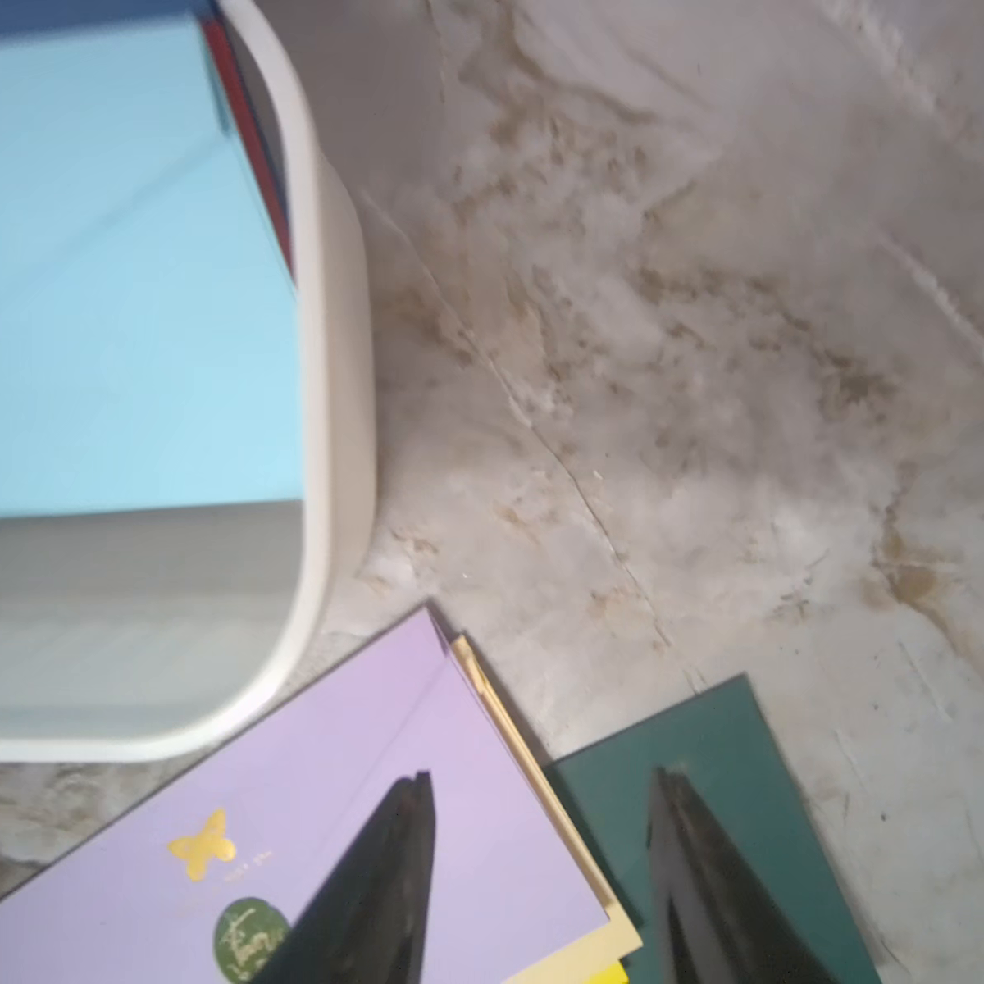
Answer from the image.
Tell me whether the jaws would still fall short of the lilac envelope once pushed 20 millimetres along their axis. Yes or no? Answer: Yes
Does the lilac envelope appear on the left or right relative to the tool tip? Answer: Left
Using the camera on my hand, how far up or down is the lilac envelope from where I point? In millimeters, please. Answer: 131 millimetres down
